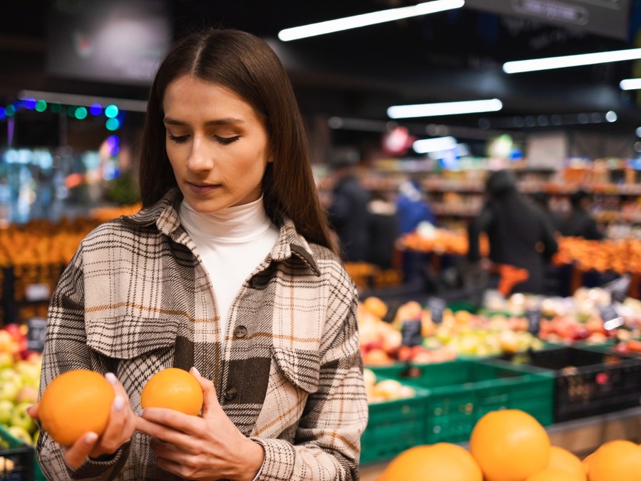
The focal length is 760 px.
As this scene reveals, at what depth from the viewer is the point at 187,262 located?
4.71ft

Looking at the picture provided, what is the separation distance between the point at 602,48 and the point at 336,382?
7.47m

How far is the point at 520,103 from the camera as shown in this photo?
1335 cm

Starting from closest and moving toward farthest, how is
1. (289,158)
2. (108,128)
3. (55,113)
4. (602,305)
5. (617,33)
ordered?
(289,158)
(617,33)
(602,305)
(55,113)
(108,128)

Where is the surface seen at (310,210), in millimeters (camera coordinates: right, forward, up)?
(-21, 1586, 63)

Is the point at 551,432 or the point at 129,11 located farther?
the point at 129,11

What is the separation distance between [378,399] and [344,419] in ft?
4.89

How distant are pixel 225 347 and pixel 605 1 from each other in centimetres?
317

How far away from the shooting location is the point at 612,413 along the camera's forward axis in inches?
136

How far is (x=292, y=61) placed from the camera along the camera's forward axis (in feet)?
29.7

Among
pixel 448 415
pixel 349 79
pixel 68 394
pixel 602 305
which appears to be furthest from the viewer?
pixel 349 79

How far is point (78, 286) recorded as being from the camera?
1360 millimetres

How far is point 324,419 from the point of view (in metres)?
1.46

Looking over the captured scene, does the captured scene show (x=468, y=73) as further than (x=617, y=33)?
Yes

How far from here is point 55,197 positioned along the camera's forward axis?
17.2 metres

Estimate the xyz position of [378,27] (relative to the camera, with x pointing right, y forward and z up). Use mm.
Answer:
(727, 9480, 2654)

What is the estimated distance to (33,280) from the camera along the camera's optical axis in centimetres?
426

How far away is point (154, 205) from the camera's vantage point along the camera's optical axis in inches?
59.2

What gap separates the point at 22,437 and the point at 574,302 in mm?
4386

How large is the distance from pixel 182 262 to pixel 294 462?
422mm

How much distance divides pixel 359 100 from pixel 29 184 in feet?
27.7

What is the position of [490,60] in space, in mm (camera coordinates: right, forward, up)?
(2131, 9573, 2255)

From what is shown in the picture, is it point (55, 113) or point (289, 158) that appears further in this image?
point (55, 113)
